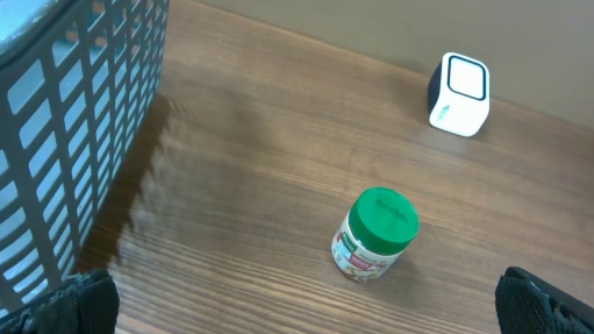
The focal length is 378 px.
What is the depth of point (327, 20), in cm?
72.3
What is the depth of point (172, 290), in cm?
34.9
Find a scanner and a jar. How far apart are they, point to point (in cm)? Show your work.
Scanner: pixel (458, 94), depth: about 61.7 cm
Jar: pixel (376, 233), depth: about 35.2 cm
Difference in the image plane: about 24.9 cm
Depth difference = 61.7 - 35.2 = 26.5 cm
Total distance = sqrt(difference in the image plane^2 + depth difference^2) = sqrt(24.9^2 + 26.5^2) = 36.4 cm
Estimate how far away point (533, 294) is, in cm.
8.0
